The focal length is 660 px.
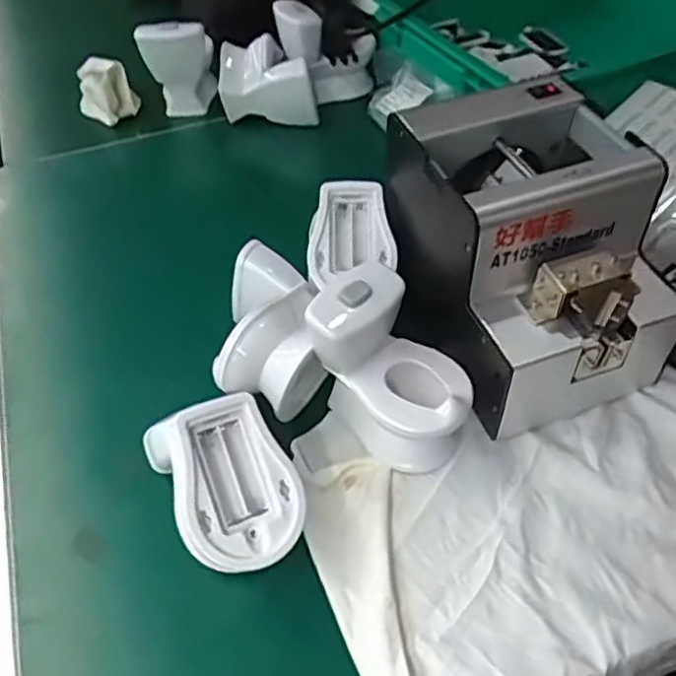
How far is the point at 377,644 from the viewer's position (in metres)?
0.349

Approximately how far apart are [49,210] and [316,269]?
1.413 feet

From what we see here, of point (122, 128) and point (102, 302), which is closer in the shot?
point (122, 128)

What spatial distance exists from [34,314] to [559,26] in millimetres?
662

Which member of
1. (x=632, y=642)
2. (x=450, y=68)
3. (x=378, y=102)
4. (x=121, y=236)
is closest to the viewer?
(x=632, y=642)

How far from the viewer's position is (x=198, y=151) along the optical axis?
69.8 cm

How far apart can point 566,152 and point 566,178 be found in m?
0.087

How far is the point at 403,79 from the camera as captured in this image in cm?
65.4

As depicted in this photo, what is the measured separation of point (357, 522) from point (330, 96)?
18.84 inches

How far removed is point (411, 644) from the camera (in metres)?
0.352

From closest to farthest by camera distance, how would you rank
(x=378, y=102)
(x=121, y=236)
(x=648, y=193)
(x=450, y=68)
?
(x=648, y=193) < (x=450, y=68) < (x=378, y=102) < (x=121, y=236)

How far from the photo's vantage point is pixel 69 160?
722 millimetres

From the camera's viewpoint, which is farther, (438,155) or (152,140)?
(152,140)

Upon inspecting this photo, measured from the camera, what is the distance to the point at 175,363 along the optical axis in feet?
2.720

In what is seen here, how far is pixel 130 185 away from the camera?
0.726 meters

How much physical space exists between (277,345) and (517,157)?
0.641 ft

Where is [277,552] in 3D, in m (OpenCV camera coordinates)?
(-0.031, 0.110, 0.341)

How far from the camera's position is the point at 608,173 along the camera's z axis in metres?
0.382

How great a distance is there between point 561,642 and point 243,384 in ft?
0.777

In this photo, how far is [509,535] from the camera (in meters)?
0.389

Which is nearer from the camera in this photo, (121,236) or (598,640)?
(598,640)

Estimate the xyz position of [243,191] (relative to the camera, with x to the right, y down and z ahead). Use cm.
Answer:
(-10.2, -15.9, 72.2)

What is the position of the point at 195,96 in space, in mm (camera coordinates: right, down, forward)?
(-147, -250, 684)
